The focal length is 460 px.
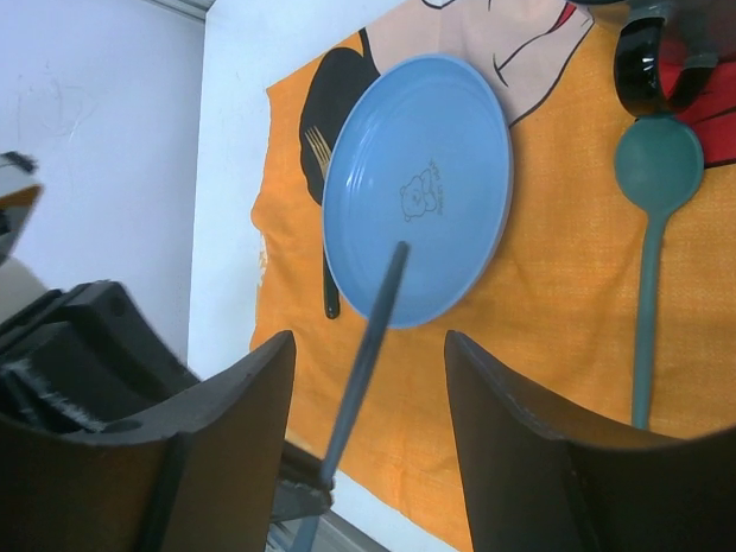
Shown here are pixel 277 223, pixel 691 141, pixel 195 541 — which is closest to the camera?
pixel 195 541

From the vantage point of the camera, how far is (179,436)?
67 mm

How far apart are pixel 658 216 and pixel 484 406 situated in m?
0.18

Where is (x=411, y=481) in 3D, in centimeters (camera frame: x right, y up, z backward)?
(3.3, -15.7, -35.1)

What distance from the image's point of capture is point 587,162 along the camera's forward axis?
0.840 ft

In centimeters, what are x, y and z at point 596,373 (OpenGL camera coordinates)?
(12.3, -5.2, -24.6)

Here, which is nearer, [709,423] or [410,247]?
[709,423]

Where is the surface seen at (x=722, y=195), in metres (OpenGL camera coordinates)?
(0.158, 0.036, -0.204)

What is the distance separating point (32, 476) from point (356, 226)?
0.39 meters

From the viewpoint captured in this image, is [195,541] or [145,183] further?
[145,183]

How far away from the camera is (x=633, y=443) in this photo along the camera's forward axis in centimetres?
6.1

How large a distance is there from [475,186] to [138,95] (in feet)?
2.39

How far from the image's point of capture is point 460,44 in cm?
33.8

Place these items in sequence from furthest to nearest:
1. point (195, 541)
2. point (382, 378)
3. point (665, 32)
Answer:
1. point (382, 378)
2. point (665, 32)
3. point (195, 541)

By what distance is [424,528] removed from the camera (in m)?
0.34

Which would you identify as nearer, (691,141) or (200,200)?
(691,141)

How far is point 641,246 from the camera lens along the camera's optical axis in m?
0.23

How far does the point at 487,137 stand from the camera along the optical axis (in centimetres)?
30.6

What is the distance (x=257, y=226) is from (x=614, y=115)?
414mm

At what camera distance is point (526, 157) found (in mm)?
287

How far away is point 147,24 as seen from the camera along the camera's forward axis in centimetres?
81.3

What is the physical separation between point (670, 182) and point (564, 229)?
0.06m

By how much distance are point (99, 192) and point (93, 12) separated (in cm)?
29.5
